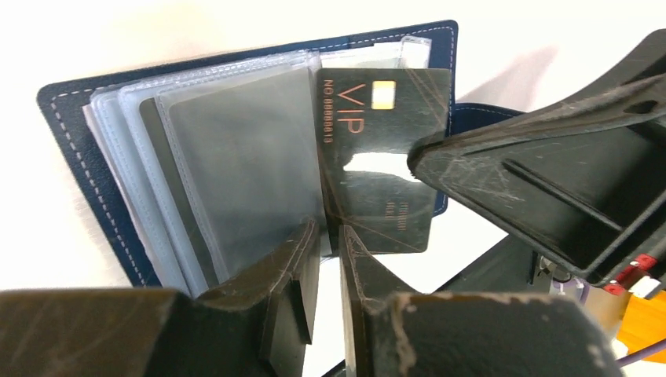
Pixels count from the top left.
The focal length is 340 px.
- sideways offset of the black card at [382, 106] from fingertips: right: 2 cm
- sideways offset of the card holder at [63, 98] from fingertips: left: 7 cm
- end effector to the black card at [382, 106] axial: 3 cm
